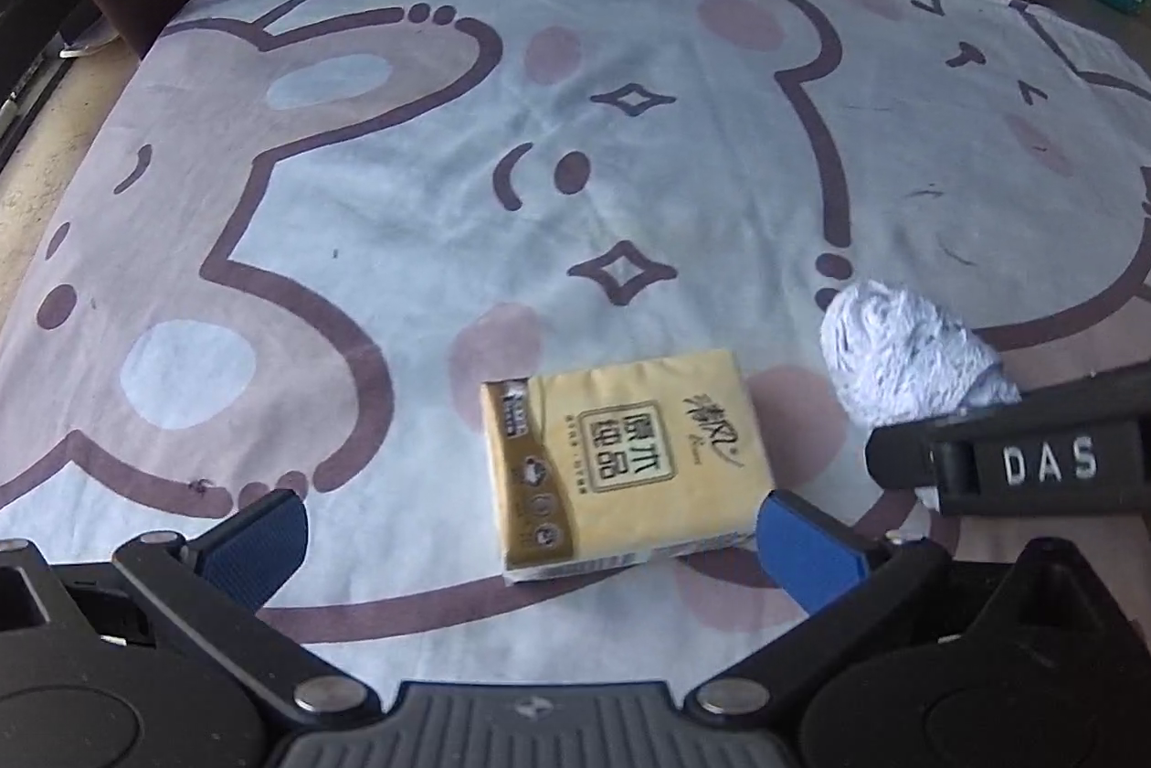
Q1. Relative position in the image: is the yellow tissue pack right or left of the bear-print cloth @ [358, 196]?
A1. Right

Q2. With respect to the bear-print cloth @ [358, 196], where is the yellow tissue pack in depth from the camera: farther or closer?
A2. Closer

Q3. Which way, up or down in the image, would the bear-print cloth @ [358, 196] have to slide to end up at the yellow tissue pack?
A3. Down

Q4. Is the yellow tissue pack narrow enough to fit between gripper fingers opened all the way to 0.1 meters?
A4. Yes

